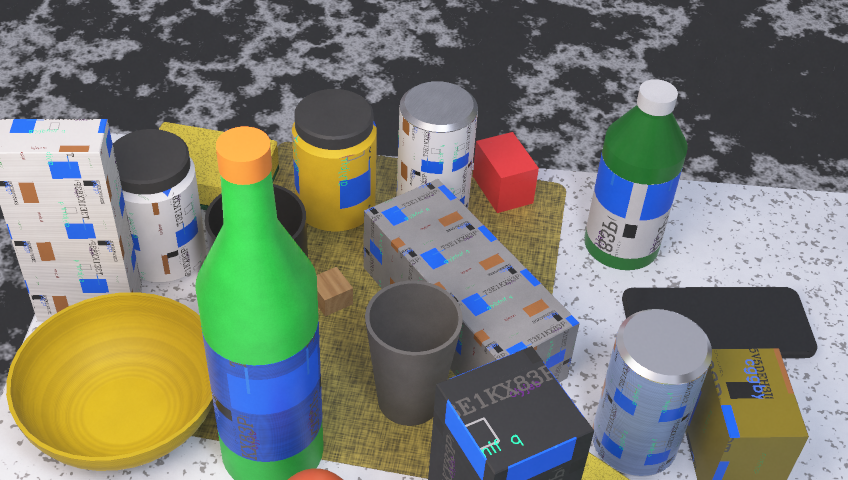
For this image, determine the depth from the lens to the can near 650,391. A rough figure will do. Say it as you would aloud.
Seven hundred fifty-six millimetres
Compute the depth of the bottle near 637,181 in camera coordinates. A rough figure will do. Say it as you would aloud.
Nine hundred five millimetres
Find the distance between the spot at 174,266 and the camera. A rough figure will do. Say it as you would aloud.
Nine hundred thirty millimetres
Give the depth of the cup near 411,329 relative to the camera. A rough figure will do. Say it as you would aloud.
Eight hundred fifty-two millimetres
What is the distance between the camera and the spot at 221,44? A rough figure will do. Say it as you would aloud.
Two thousand six hundred forty-seven millimetres
